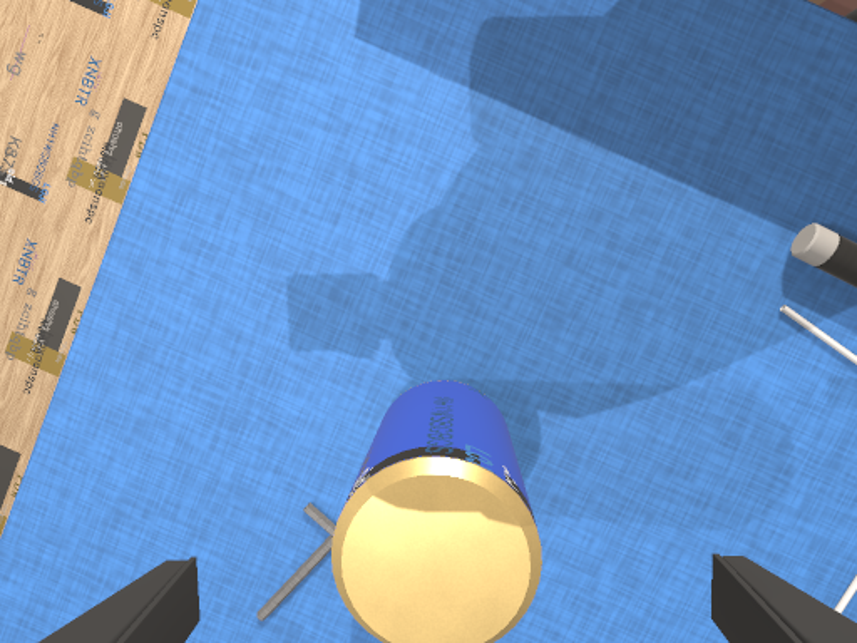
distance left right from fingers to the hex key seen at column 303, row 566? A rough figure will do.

7cm left or so.

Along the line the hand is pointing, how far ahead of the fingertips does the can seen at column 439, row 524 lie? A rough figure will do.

Approx. 7cm.

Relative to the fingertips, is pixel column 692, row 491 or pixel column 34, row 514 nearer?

The closer one is pixel column 692, row 491.

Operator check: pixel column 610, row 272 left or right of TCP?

Pixel column 610, row 272? right.

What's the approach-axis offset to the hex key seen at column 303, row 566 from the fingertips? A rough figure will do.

Roughly 19cm ahead of the tips.

